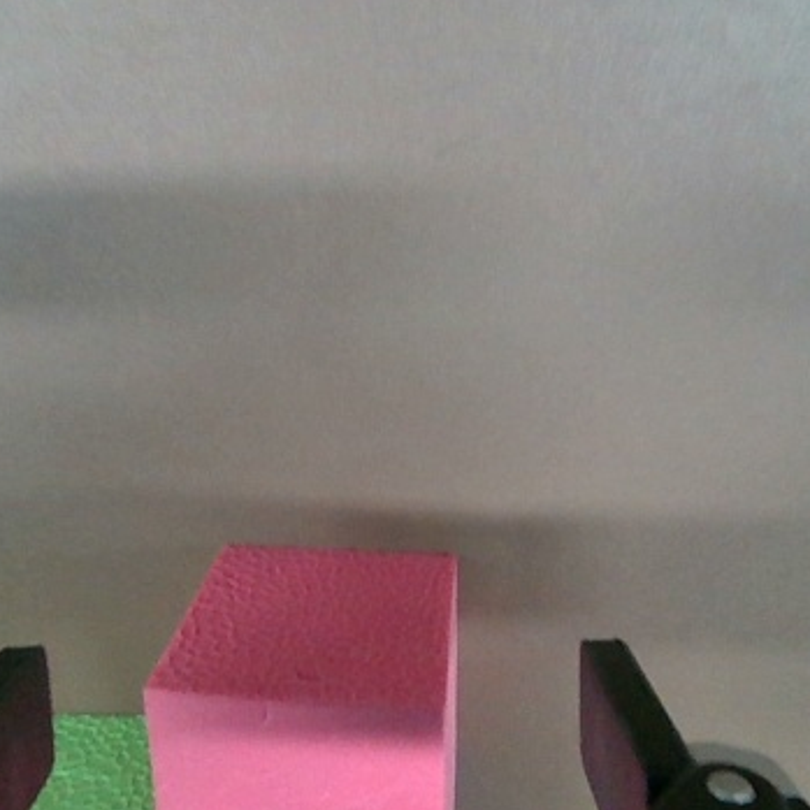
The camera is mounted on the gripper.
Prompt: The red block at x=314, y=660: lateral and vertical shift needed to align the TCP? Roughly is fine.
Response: 1 mm left and 9 mm down to line up with the red block at x=314, y=660.

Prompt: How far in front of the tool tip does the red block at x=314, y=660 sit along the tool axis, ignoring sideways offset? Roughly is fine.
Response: The red block at x=314, y=660 is 15 mm ahead.

